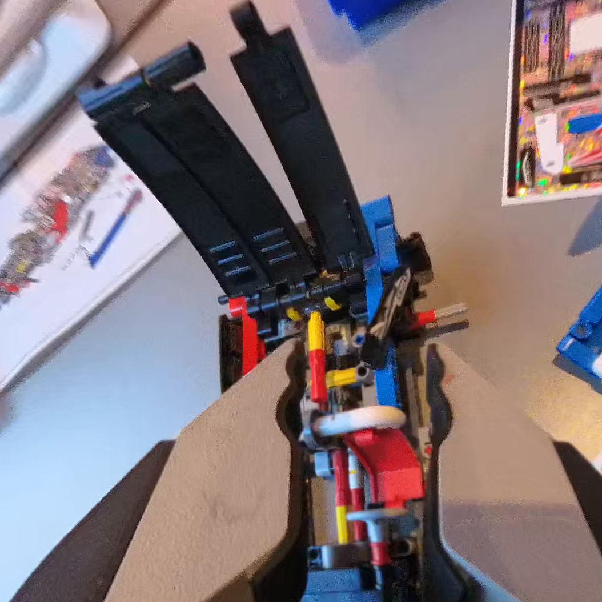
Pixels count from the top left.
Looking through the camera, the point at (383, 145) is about 301 mm away.
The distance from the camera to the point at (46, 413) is 356 mm.
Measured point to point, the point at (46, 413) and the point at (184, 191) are 252 mm apart.
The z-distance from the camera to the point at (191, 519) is 74 mm.
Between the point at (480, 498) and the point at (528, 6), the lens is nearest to the point at (480, 498).
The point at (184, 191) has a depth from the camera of 188 mm.
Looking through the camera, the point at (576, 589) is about 54 mm away.
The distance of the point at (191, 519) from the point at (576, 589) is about 60 mm.
